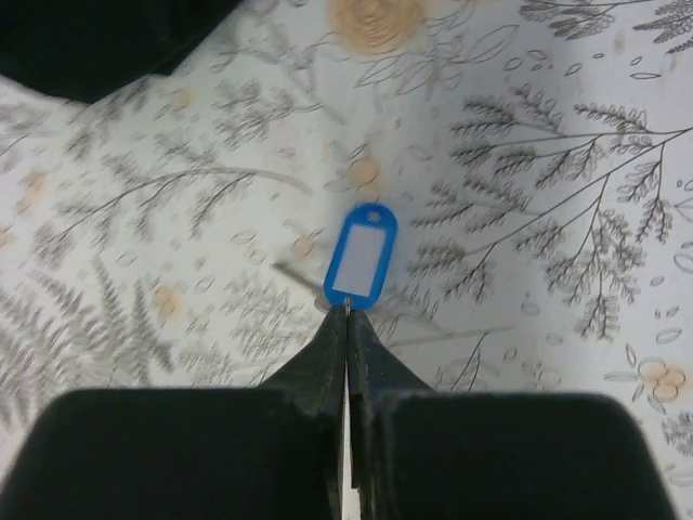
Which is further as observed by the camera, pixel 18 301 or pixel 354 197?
pixel 18 301

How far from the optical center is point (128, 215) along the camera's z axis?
0.207 m

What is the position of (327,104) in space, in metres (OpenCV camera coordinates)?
(-0.010, -0.067, 0.177)

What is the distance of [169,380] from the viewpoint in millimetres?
214

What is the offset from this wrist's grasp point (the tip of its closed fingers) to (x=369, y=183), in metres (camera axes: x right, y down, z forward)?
(0.009, -0.052, 0.028)

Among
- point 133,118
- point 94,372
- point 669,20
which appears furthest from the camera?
point 94,372

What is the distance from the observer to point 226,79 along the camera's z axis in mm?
186

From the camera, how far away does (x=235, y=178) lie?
191 millimetres

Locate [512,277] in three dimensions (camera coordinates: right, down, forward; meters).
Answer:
(0.065, 0.005, 0.169)

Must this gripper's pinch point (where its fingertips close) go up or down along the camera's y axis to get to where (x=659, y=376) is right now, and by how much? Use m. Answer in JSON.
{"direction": "down", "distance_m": 0.024}

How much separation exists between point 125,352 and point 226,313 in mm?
65

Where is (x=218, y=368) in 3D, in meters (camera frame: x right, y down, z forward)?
(-0.064, 0.051, 0.206)

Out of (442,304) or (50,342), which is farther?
(50,342)

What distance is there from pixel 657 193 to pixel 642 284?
34 millimetres

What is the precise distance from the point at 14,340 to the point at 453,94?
0.263m

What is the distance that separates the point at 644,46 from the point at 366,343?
0.146 metres

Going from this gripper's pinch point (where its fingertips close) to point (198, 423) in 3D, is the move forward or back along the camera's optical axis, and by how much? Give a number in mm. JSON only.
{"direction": "back", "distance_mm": 117}

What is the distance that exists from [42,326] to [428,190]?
21.7 centimetres

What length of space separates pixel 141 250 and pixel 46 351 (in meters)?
0.088

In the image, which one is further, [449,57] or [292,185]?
[292,185]

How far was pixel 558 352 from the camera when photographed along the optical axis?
0.168 m

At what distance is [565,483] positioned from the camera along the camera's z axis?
0.029 meters

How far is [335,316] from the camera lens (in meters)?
0.132

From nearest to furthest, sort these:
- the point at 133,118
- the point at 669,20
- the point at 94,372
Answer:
1. the point at 669,20
2. the point at 133,118
3. the point at 94,372

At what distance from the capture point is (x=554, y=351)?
0.168m

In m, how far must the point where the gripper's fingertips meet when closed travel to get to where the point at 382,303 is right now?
0.036

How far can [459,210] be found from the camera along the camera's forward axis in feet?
0.559
